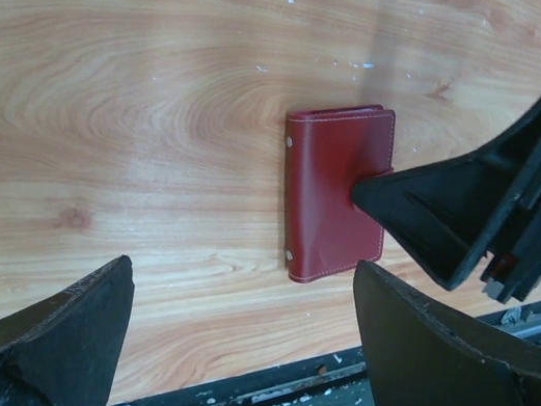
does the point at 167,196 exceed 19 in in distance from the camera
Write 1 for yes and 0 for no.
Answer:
0
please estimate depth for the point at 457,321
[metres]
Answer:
0.096 m
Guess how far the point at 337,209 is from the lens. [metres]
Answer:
0.280 m
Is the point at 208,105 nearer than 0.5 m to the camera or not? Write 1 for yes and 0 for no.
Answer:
1
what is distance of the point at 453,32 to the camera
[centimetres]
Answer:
32.2 cm
